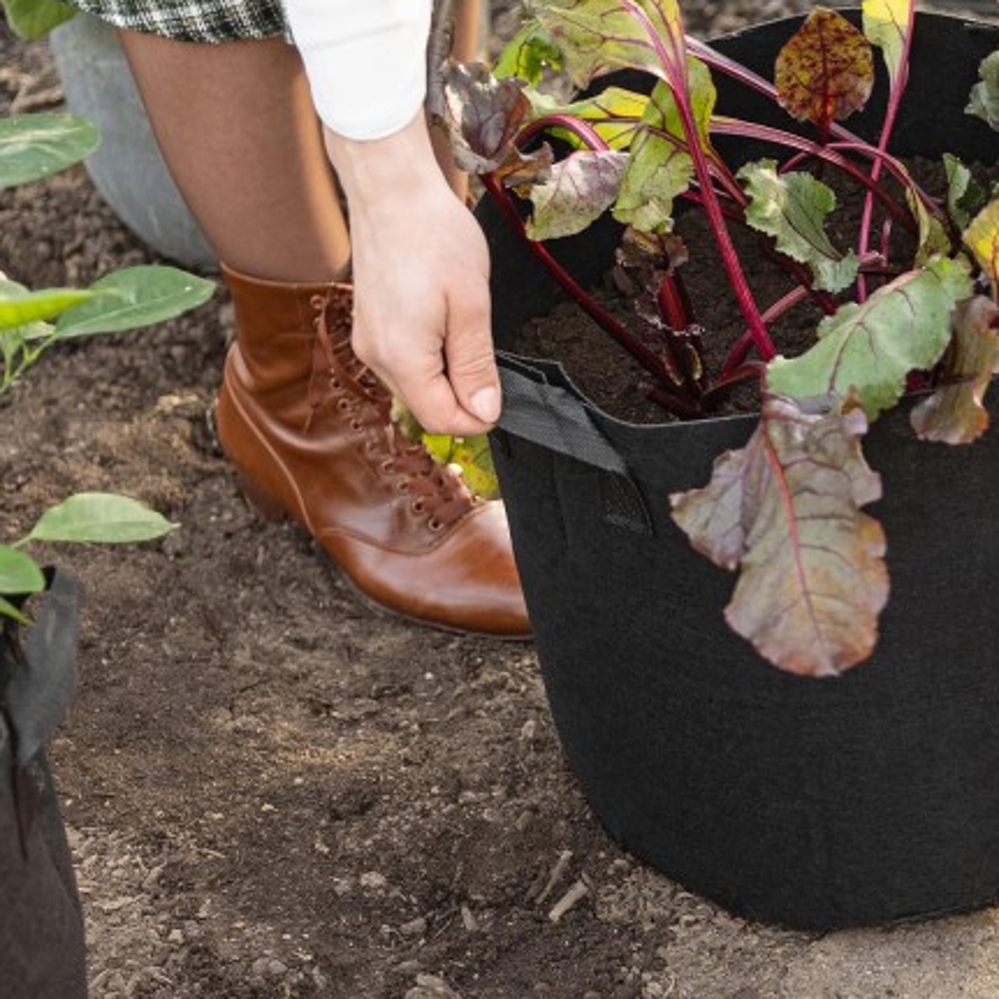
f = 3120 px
Looking at the fabric pot at pixel (974,615) and the brown leather boot, the camera sits closer to the fabric pot.
